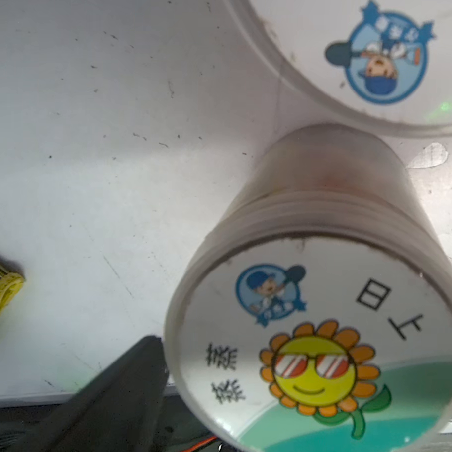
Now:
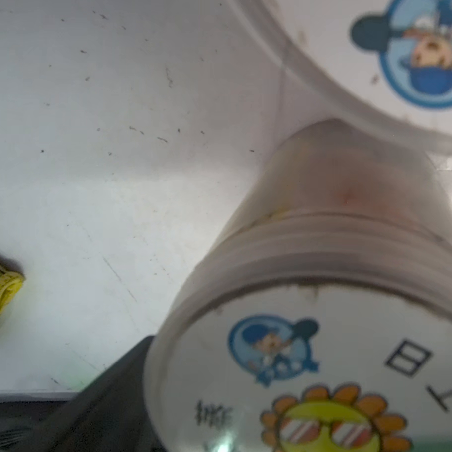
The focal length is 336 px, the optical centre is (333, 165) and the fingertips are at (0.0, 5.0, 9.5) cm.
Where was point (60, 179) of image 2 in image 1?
[65, 183]
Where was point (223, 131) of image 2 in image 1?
[219, 136]
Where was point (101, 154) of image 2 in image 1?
[106, 159]
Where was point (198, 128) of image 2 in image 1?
[196, 133]
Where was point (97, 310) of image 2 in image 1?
[95, 309]
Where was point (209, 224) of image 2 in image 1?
[204, 221]
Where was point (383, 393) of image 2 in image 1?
[356, 326]
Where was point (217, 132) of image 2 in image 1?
[213, 137]
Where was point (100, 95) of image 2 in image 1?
[106, 105]
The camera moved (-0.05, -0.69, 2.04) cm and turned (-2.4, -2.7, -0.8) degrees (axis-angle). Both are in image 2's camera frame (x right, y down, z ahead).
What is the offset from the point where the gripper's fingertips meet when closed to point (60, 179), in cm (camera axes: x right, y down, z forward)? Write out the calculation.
Same point in image 1: (65, 183)
Lens distortion: small
With the camera's turn undone = (65, 183) rotated by (2.4, 2.7, 0.8) degrees = (90, 165)
Shift in x = 90 − 60 = 30 px
Pixels from centre = 90 − 333 = -243 px
Depth = (focal length × move right − pixels from centre × move ahead) ÷ shift = (336 × (-0.05) − (-243) × 2.04) ÷ 30 = (-16.8 − (-495.72)) ÷ 30 = 478.92 ÷ 30 = 16.0 cm
Right of the camera = (x − centre x) × depth ÷ focal length = (60 − 333) × 16.0 ÷ 336 = -13.0 cm
Down from the camera = (y − centre y) × depth ÷ focal length = (179 − 165) × 16.0 ÷ 336 = 0.7 cm
From the fingertips = (right, down, depth) − fingertips = (-13.0, 0.7, 16.0) − (0.0, 5.0, 9.5) = (-13.0, -4.3, 6.5) cm
If I closed now, would that point be between the fingertips? no
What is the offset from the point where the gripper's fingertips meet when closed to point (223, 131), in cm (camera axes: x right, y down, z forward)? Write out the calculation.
Same point in image 1: (219, 136)
Lens distortion: small
With the camera's turn undone = (219, 136) rotated by (2.4, 2.7, 0.8) degrees = (236, 121)
Shift in x = 236 − 223 = 13 px
Pixels from centre = 236 − 333 = -97 px
Depth = (focal length × move right − pixels from centre × move ahead) ÷ shift = (336 × (-0.05) − (-97) × 2.04) ÷ 13 = (-16.8 − (-197.88)) ÷ 13 = 181.08 ÷ 13 = 13.9 cm
Right of the camera = (x − centre x) × depth ÷ focal length = (223 − 333) × 13.9 ÷ 336 = -4.6 cm
Down from the camera = (y − centre y) × depth ÷ focal length = (131 − 165) × 13.9 ÷ 336 = -1.4 cm
From the fingertips = (right, down, depth) − fingertips = (-4.6, -1.4, 13.9) − (0.0, 5.0, 9.5) = (-4.6, -6.4, 4.4) cm
If I closed now, would that point be between the fingertips? no
